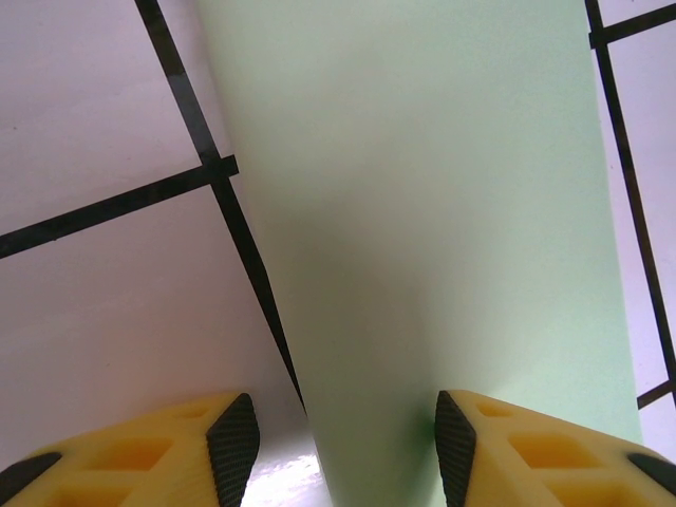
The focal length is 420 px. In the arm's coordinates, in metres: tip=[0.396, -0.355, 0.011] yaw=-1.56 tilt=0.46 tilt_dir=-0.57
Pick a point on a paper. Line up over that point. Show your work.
Paper: at (423, 211)
Spot straight below the gripper: (340, 405)
Error right in the image ~ 0.020 m
Error up in the image ~ 0.044 m
Image right, in the arm's axes = (cos(yaw), sin(yaw)) = (cos(-1.56), sin(-1.56)) = (0.011, -1.000)
Image up, in the arm's axes = (-sin(yaw), cos(yaw)) = (1.000, 0.011)
Move = error right * image right + error up * image up = 0.020 * (0.011, -1.000) + 0.044 * (1.000, 0.011) = (0.044, -0.020) m
Target = tip + move = (0.396, -0.355) + (0.044, -0.020) = (0.440, -0.375) m
Distance to move = sqrt(0.044**2 + (-0.020)**2) = 0.048 m
Lined up to begin with (within 0.02 m)? 0.048 >= 0.02, so no
